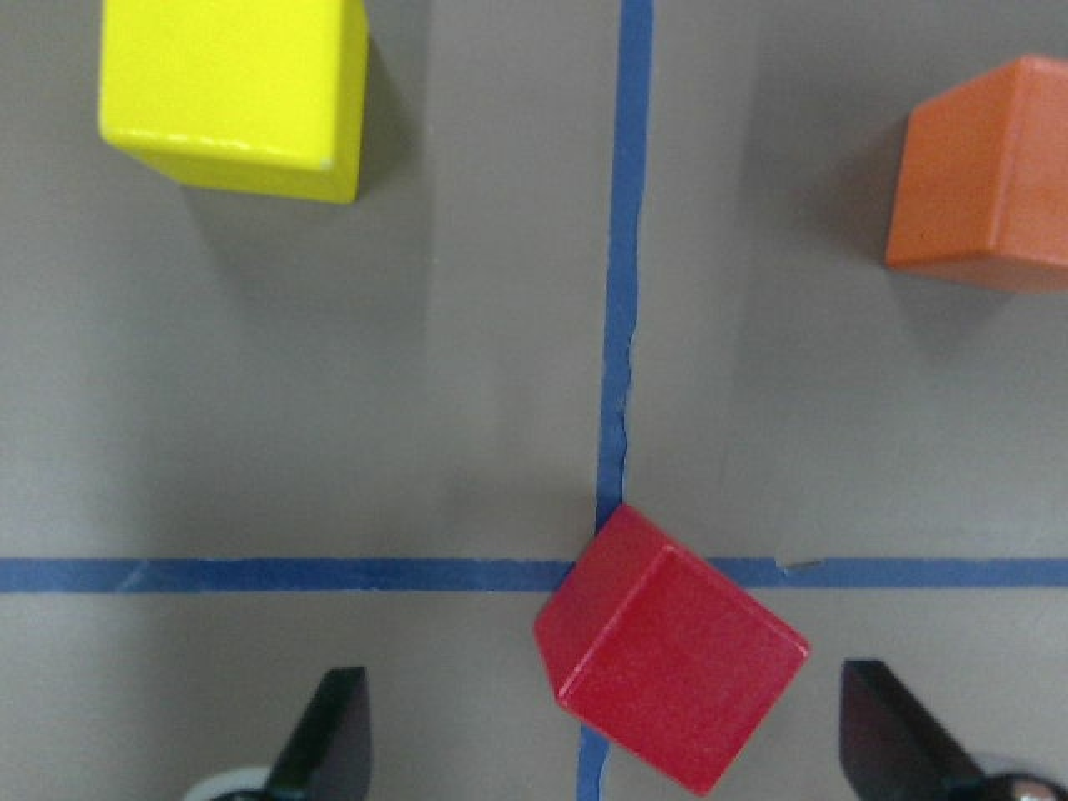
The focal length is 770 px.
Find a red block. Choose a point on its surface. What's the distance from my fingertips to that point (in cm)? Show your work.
Where the fingertips would meet: pixel (598, 680), depth ≈ 16.0 cm
Red block: pixel (661, 651), depth ≈ 21.3 cm
Forward = object depth - fingertip depth = 21.3 - 16.0 = 5.3 cm
Right of the fingertips ≈ 2.1 cm
Down from the fingertips ≈ 1.1 cm
Total distance = √(forward² + right² + down²) = √(5.3² + 2.1² + 1.1²) = 5.8 cm
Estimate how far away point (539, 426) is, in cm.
25.0
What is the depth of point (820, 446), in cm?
26.5
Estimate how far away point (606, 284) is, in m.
0.25
